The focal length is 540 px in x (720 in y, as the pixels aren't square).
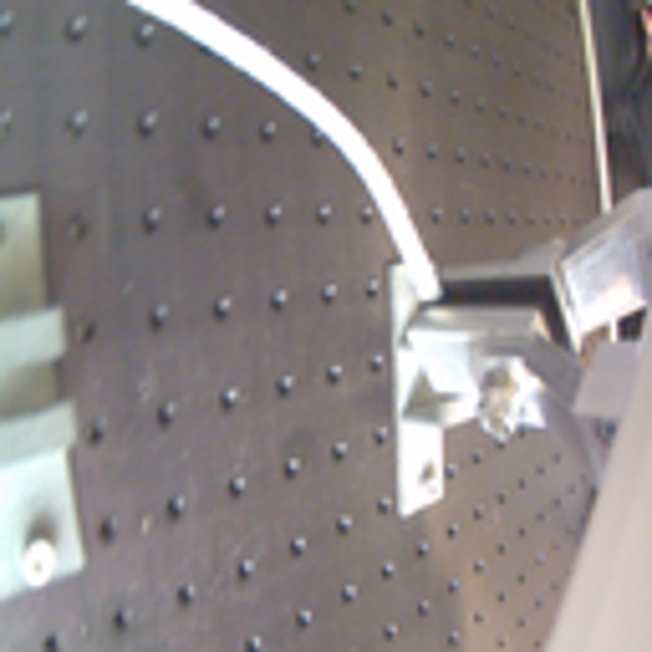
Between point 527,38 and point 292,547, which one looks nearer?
point 292,547

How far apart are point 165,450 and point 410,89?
0.174m

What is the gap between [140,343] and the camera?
0.563ft

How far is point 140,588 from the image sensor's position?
16.9 cm

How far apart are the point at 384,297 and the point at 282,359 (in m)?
0.059

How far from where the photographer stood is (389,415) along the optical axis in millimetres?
244

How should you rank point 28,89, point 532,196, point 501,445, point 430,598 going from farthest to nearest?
point 532,196 → point 501,445 → point 430,598 → point 28,89

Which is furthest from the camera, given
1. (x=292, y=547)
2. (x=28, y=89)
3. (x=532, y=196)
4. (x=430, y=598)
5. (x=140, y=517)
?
(x=532, y=196)

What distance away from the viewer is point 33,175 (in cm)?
14.9

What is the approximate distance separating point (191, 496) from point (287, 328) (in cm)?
6.1

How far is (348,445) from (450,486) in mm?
76

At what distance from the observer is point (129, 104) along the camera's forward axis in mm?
169

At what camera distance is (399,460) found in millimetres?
246

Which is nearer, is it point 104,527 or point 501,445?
point 104,527

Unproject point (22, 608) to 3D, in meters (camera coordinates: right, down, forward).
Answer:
(-0.093, 0.065, 0.144)

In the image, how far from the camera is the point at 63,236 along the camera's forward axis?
0.509 feet

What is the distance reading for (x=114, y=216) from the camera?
0.166 meters

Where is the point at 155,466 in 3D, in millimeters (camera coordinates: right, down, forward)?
(-56, 34, 174)

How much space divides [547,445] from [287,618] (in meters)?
0.217

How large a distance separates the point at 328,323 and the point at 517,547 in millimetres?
187

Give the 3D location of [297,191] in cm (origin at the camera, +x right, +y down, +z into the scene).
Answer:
(-1.0, -4.2, 21.3)

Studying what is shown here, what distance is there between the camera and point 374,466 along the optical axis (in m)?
0.238
